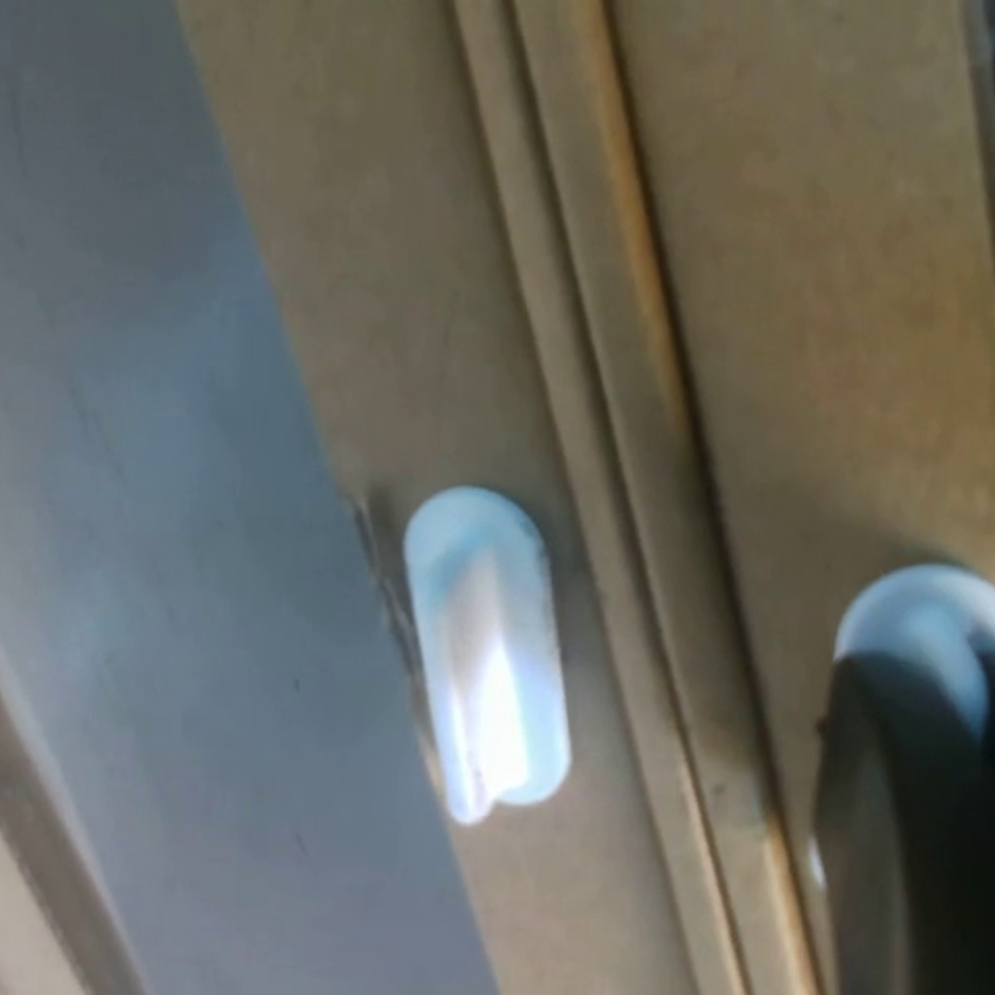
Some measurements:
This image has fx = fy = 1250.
1. I need the width of the white oval handle at column 486, row 652. Reply in plain English.
Maybe 0.014 metres.
2. how far apart the white oval handle at column 486, row 652 and the brown shoe box at column 375, row 250
Reply in plain English.
Approximately 0.041 metres.
